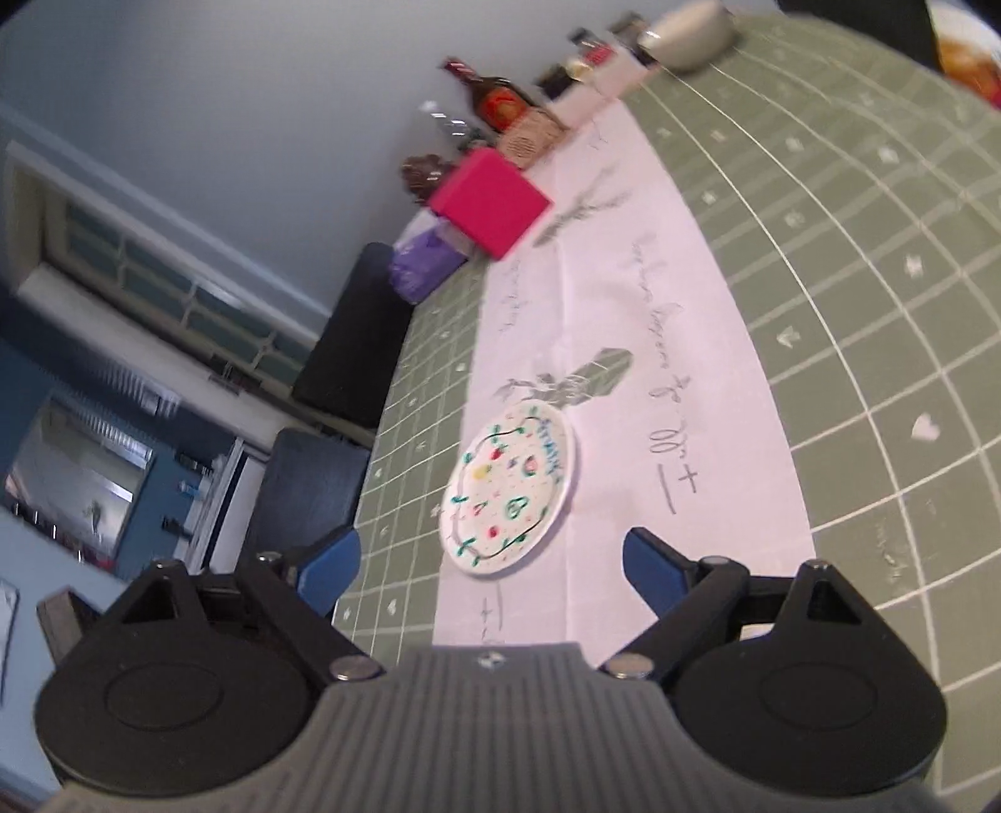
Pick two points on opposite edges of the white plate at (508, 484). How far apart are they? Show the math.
True size ≈ 14.6 cm
Edges: (457, 565), (559, 411)
Size in the image = √((559 − 457)² + (565 − 411)²) = 185 px
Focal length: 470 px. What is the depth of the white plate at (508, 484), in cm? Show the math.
Depth = focal length × true size / size in the image = 470 × 14.6 / 185 = 37.1 cm
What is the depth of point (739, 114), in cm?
36.8
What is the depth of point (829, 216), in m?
0.24
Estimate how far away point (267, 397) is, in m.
1.93
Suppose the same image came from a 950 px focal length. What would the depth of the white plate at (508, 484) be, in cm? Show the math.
Depth = focal length × true size / size in the image = 950 × 14.6 / 185 = 75.0 cm
